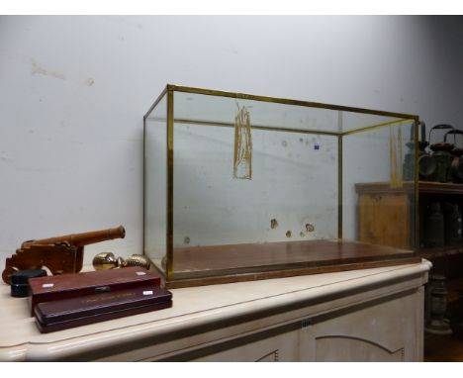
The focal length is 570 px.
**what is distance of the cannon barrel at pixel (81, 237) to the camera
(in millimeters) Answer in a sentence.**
Seen from the camera, the cannon barrel at pixel (81, 237) lies at a depth of 1531 mm.

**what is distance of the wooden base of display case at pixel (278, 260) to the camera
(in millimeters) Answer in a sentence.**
Seen from the camera, the wooden base of display case at pixel (278, 260) lies at a depth of 1696 mm.

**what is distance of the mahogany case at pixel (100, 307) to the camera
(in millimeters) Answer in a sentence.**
Seen from the camera, the mahogany case at pixel (100, 307) lies at a depth of 1247 mm.

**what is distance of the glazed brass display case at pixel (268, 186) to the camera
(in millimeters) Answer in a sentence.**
Seen from the camera, the glazed brass display case at pixel (268, 186) lies at a depth of 1906 mm.

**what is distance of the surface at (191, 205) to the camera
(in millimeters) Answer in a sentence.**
Seen from the camera, the surface at (191, 205) lies at a depth of 1669 mm.

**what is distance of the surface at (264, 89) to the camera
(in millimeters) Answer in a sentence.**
Seen from the camera, the surface at (264, 89) lies at a depth of 2169 mm.

